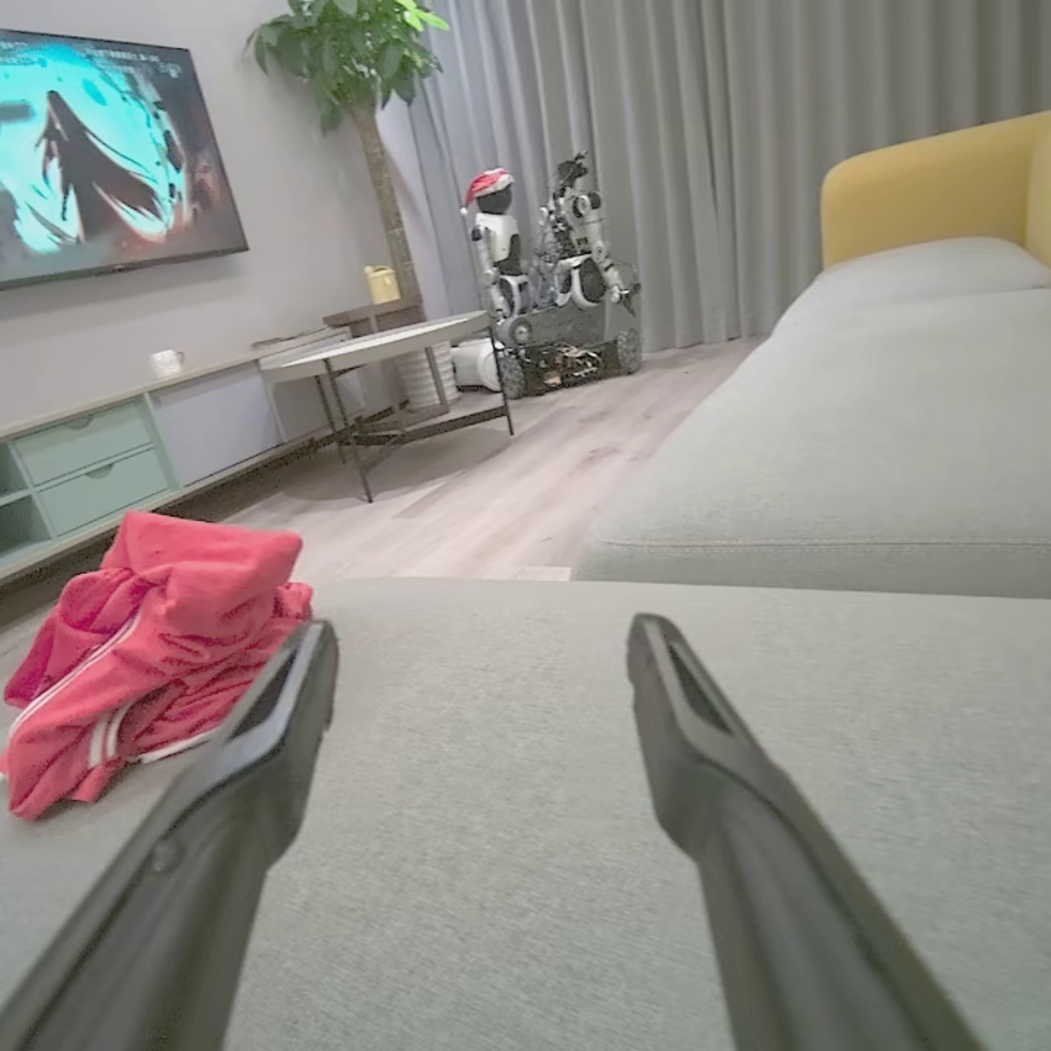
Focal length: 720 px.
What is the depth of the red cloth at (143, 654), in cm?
40.5
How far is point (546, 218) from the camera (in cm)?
334.7
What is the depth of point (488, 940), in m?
0.252
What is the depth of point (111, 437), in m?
2.159
